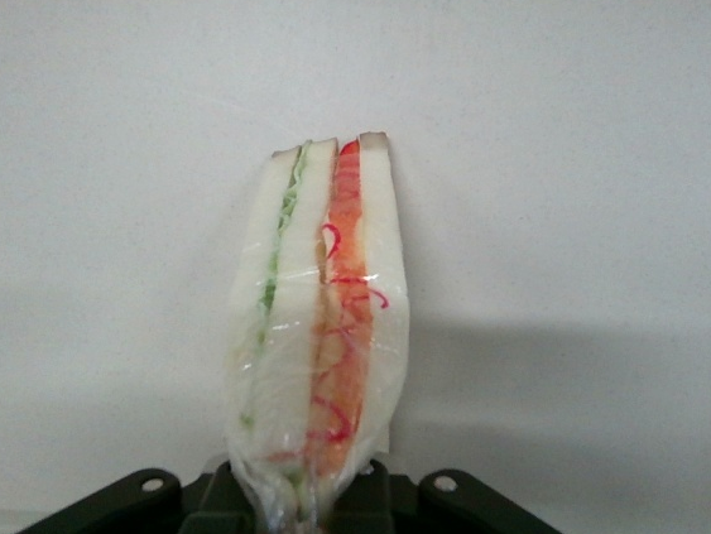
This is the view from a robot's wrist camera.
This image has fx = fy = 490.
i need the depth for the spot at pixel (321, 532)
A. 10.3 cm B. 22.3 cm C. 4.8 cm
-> A. 10.3 cm
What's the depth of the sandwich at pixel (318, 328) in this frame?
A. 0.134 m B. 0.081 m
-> A. 0.134 m
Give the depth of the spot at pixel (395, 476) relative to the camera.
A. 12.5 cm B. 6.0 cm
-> A. 12.5 cm
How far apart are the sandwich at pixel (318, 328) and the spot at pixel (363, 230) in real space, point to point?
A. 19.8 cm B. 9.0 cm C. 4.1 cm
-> C. 4.1 cm
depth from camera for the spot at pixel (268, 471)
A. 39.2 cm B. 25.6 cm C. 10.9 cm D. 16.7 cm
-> C. 10.9 cm
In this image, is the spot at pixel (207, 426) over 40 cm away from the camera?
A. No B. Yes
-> A. No
